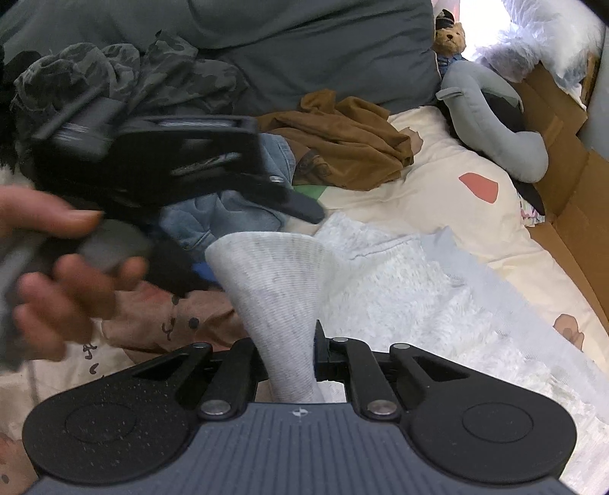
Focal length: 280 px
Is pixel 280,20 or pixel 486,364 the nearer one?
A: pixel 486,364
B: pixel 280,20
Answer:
A: pixel 486,364
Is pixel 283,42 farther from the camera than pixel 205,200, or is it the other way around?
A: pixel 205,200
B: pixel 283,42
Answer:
B: pixel 283,42
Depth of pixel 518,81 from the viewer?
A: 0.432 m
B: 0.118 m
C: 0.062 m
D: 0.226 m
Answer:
A: 0.432 m
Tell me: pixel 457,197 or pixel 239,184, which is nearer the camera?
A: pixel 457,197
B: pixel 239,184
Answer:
B: pixel 239,184
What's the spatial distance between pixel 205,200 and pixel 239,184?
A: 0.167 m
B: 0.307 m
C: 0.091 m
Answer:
A: 0.167 m
